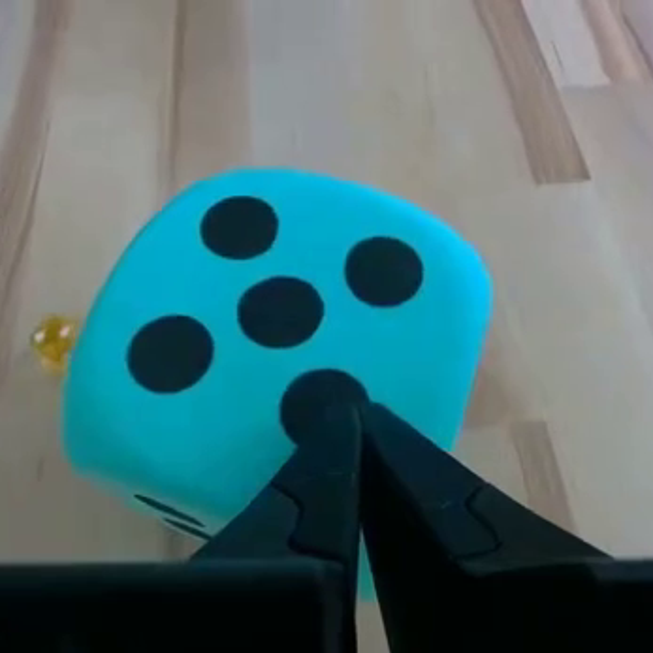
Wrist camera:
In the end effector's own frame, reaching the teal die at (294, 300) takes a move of 14 mm left, 19 mm up and 24 mm forward.
